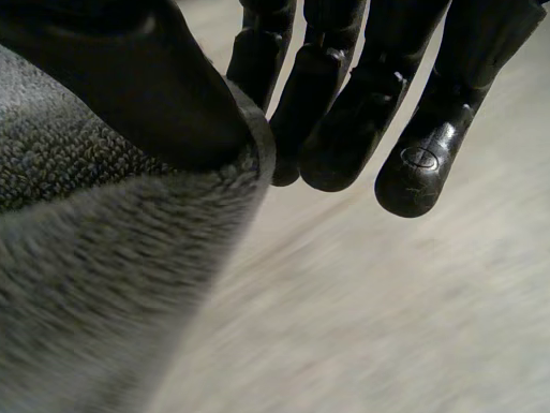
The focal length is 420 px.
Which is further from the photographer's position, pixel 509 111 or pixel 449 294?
pixel 509 111

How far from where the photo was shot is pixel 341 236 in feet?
2.110

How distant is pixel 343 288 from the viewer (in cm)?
59.7

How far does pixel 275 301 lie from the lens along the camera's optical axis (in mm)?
574

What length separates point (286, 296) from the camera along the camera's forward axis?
1.903 ft

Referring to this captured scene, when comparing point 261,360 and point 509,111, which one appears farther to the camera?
point 509,111

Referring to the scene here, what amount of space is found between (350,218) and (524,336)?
0.298 metres

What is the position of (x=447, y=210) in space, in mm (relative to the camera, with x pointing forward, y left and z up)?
(696, -285, -7)

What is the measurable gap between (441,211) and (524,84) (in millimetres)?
436

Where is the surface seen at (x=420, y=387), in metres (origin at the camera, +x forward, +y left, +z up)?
(0.532, -0.187, -0.233)

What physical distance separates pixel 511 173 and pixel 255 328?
1.790 feet

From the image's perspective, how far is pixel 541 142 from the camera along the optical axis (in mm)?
813

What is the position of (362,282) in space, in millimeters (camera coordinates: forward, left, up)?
(605, -126, -110)

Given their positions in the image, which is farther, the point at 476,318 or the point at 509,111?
the point at 509,111

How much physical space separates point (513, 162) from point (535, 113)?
0.167m

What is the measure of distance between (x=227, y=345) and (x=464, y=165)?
0.522 m

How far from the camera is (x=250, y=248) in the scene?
2.019ft

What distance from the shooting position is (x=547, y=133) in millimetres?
828

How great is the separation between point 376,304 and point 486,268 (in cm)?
19.3

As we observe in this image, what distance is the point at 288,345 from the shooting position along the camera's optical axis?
1.783ft

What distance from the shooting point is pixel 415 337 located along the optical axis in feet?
1.865
